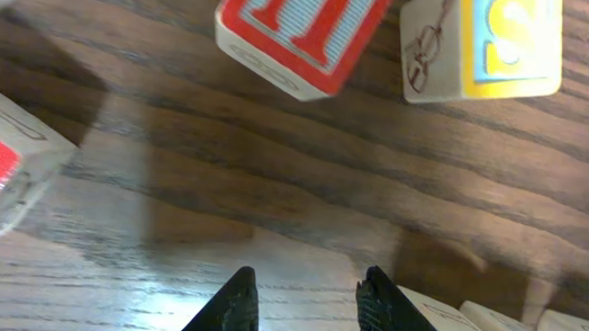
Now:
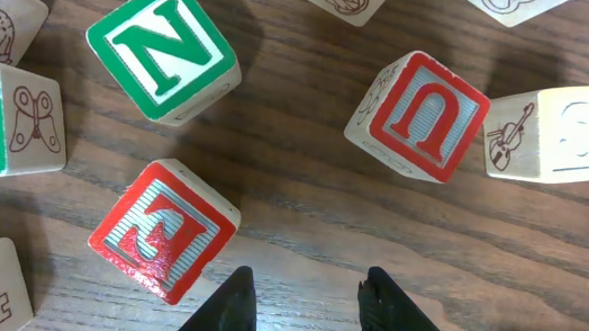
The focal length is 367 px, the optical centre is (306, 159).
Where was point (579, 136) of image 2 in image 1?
[508, 38]
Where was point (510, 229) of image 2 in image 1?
[433, 167]
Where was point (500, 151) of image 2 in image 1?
[418, 66]
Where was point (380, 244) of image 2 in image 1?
[272, 188]
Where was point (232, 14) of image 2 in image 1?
out of view
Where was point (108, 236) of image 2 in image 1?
out of view
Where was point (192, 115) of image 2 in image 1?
out of view
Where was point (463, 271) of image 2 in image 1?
[376, 218]
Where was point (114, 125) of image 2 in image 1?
out of view
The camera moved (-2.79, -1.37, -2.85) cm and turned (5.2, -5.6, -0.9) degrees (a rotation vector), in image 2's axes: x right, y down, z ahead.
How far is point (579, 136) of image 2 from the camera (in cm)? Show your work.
Same point in image 1: (508, 38)
Lens distortion: small
With the camera's turn undone = (508, 38) rotated by (-5.2, 5.6, 0.9) degrees = (553, 71)
Disparity in y = 71 - 136 = -65 px
Pixels from centre = 71 - 159 = -88 px
Depth = (focal length · move down - pixels from centre · move ahead) / disparity = (367 · (-1.37) - (-88) · (-2.85)) / (-65) = (-502.79 - 250.8) / (-65) = -753.59 / (-65) = 11.6 cm
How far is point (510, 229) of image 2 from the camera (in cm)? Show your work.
Same point in image 1: (433, 167)
Lens distortion: small
With the camera's turn undone = (433, 167) rotated by (-5.2, 5.6, 0.9) degrees = (475, 204)
Disparity in x = 475 - 510 = -35 px
Pixels from centre = 475 - 306 = 169 px
Depth = (focal length · move right - pixels from centre · move ahead) / disparity = (367 · (-2.79) - 169 · (-2.85)) / (-35) = (-1023.93 - (-481.65)) / (-35) = -542.28 / (-35) = 15.5 cm
